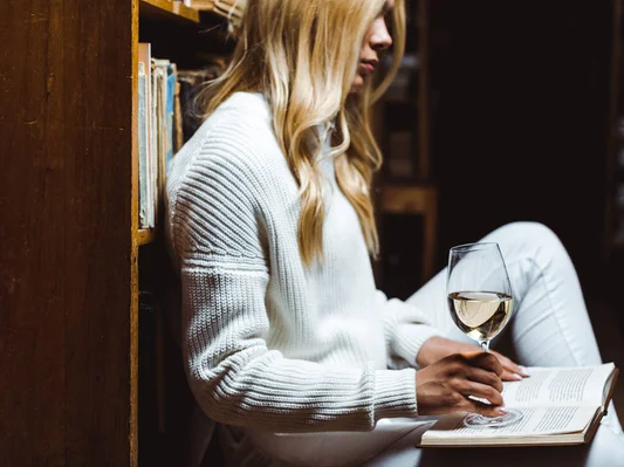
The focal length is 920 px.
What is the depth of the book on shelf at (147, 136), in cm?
122.2
